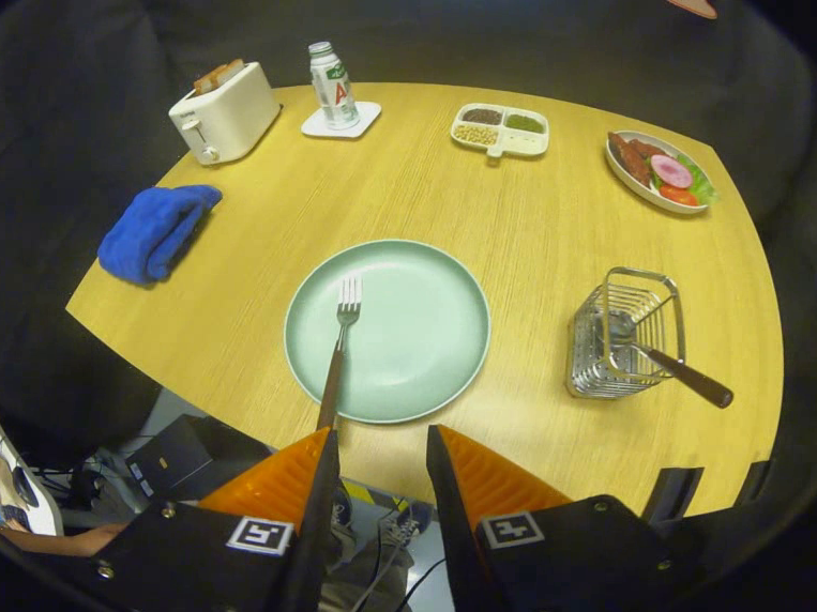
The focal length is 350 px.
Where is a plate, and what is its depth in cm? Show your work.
Location: (429, 324)
Edge pixels: (285, 332), (489, 332)
Apparent size = 489 − 285 = 204 px
Physical size ≈ 20.4 cm
Distance from the camera = focal length × physical size / apparent size = 350 × 20.4 / 204 = 35.0 cm
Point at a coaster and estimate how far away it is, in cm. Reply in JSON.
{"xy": [365, 121], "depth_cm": 57.5}
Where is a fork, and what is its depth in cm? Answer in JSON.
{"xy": [339, 353], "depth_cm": 32.2}
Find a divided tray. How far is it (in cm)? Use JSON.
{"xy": [500, 131], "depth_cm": 48.9}
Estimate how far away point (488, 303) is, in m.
0.350
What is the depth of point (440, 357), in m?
0.324
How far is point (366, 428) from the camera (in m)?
0.303
